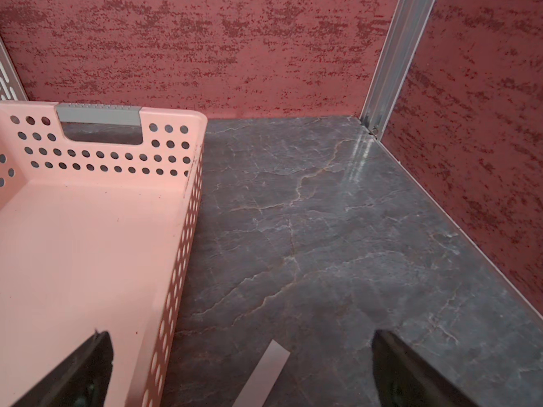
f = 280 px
Relative to the jaws and in their own frame, the white strip at [257, 385] is 1 centimetre right, 9 centimetres down and 4 centimetres forward.
